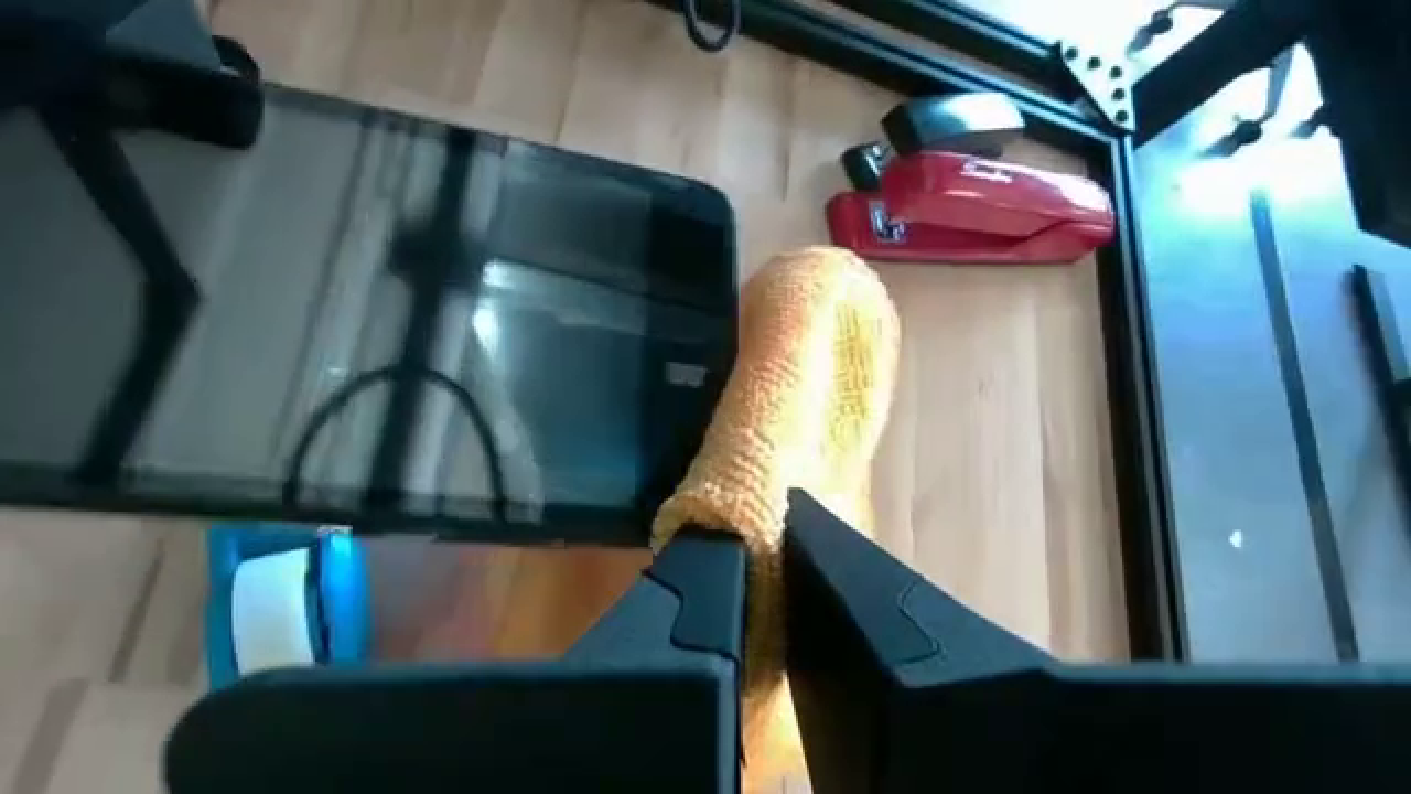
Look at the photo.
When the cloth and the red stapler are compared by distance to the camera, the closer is the cloth.
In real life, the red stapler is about 178 millimeters long.
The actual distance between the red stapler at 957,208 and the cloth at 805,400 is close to 319 millimeters.
